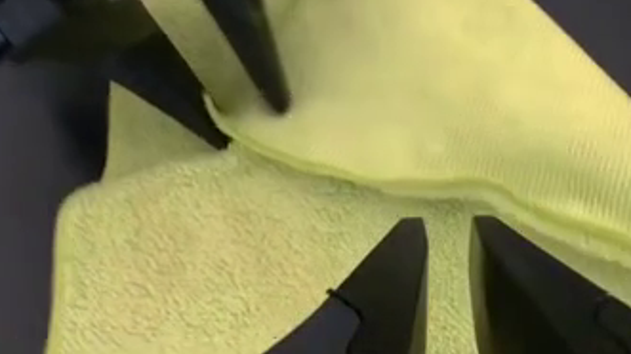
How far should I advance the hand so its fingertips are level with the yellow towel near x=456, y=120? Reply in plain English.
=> It's 0.120 metres.
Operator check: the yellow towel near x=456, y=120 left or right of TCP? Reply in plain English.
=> Right, judging by the image.
